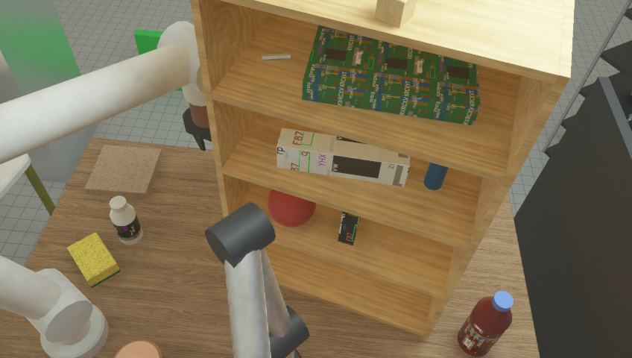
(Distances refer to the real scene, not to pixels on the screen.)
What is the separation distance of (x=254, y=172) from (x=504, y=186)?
1.158 ft

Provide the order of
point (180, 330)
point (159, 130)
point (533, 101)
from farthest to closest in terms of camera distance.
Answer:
point (159, 130) → point (180, 330) → point (533, 101)

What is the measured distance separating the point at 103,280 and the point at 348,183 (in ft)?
1.737

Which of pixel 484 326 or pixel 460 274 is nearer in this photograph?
pixel 460 274

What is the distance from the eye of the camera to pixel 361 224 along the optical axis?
0.895 metres

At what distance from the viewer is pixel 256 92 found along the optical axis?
2.160 ft

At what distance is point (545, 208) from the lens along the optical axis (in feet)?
3.713

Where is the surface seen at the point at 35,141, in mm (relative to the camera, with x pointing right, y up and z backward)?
(-319, 43, -585)

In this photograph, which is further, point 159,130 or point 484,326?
point 159,130

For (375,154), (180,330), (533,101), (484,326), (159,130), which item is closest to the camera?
(533,101)

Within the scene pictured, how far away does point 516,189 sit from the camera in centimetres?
215.4

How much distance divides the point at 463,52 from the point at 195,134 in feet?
1.729

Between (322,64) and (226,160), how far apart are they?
0.724ft

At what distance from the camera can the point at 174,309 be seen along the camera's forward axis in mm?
946

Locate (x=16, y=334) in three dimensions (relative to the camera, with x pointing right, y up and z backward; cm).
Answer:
(-52.4, -27.2, -90.2)

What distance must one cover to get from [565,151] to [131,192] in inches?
35.84

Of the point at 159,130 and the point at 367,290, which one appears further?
the point at 159,130

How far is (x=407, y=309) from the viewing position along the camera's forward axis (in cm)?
95.7

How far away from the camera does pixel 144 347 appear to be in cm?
78.8

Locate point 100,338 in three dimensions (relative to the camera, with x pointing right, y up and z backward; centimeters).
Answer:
(-36.7, -27.1, -87.8)

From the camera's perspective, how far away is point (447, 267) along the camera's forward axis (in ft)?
2.786

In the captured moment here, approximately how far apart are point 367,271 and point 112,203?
19.21 inches

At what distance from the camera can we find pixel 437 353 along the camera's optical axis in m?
0.918
